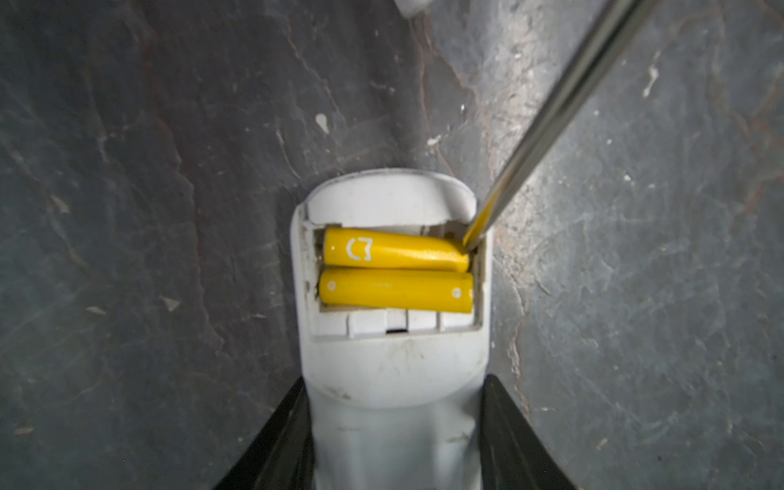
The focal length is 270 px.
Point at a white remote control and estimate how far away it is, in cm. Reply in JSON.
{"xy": [393, 368], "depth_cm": 7.7}
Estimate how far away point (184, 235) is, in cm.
8.8
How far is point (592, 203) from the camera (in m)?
0.092
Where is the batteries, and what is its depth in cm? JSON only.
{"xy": [395, 292], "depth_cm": 7.4}
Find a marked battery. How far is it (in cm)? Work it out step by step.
Pixel: (390, 250)
Endpoints: (323, 246), (467, 255)
Size in the image = sqrt((467 - 323)**2 + (255 - 246)**2) = 144 px
Real size ~ 4.0 cm
Distance from the camera = focal length * real size / size in the image = 270 * 4.0 / 144 = 7.5 cm
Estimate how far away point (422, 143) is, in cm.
8.6
